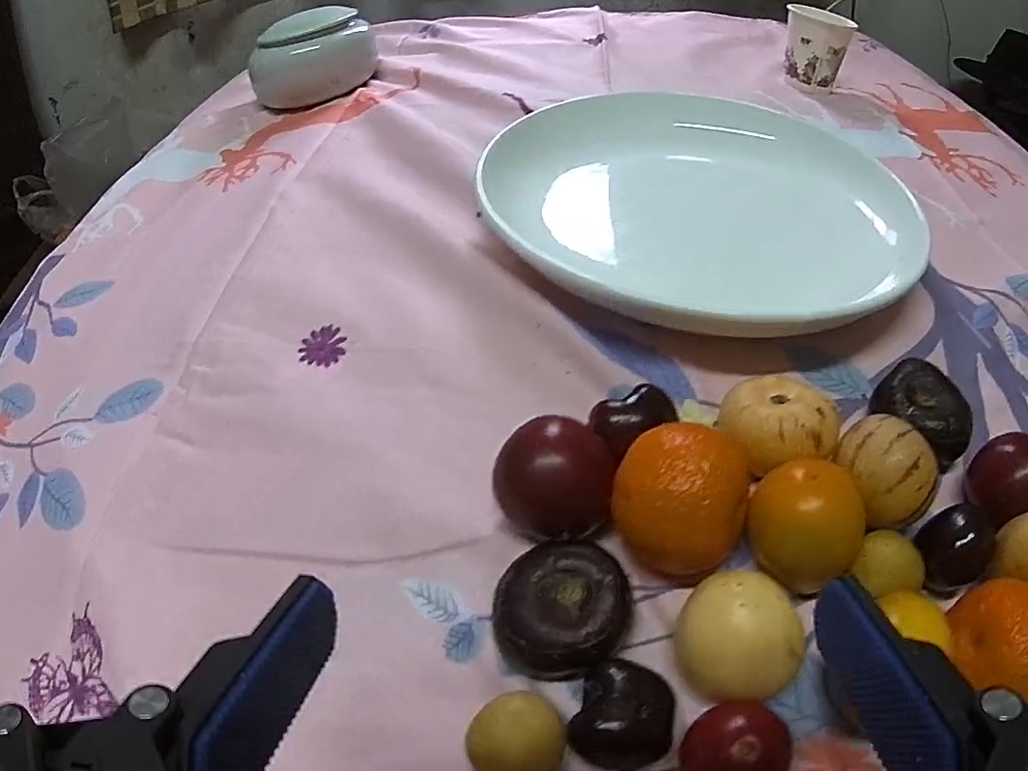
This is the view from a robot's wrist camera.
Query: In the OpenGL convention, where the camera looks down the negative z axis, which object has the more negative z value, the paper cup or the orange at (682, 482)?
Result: The paper cup
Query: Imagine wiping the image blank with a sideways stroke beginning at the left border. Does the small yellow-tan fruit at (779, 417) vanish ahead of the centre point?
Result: No
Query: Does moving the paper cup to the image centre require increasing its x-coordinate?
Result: No
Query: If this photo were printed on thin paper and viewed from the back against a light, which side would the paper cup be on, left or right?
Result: Left
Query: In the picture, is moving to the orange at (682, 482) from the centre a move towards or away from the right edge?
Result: Towards
